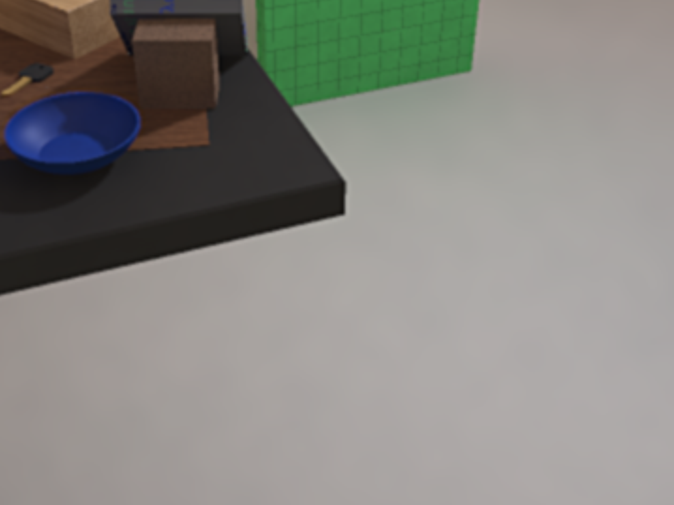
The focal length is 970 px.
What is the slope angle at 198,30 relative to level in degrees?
about 1°
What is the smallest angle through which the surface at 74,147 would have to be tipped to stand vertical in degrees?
about 90°
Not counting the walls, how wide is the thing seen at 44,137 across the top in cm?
about 8 centimetres
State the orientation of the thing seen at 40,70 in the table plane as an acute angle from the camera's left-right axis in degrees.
about 65°
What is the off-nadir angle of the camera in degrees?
about 51°
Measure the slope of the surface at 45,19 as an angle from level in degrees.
about 90°
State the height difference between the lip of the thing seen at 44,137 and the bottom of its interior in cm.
about 2 centimetres
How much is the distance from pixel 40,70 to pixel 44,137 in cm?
about 10 centimetres
